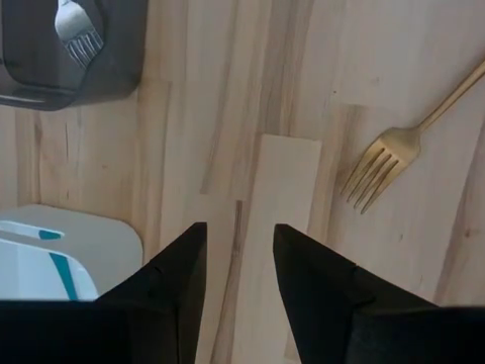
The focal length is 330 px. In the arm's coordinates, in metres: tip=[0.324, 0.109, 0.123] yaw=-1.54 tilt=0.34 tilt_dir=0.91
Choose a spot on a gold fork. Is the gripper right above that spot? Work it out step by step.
Gold fork: at (416, 137)
Where the gripper would land: (279, 187)
Offset right in the picture ≈ 0.086 m
Offset up in the picture ≈ 0.036 m
Picture right, in the arm's axes = (cos(yaw), sin(yaw)) = (cos(-1.54), sin(-1.54)) = (0.031, -1.000)
Picture up, in the arm's axes = (-sin(yaw), cos(yaw)) = (1.000, 0.031)
Move = offset right × picture right + offset up × picture up = 0.086 × (0.031, -1.000) + 0.036 × (1.000, 0.031) = (0.039, -0.085) m
New position = tip + move = (0.324, 0.109) + (0.039, -0.085) = (0.363, 0.024) m
Length of the move = √(0.039² + (-0.085)²) = 0.094 m
Lined up (within 0.02 m)? 0.094 ≥ 0.02, so no
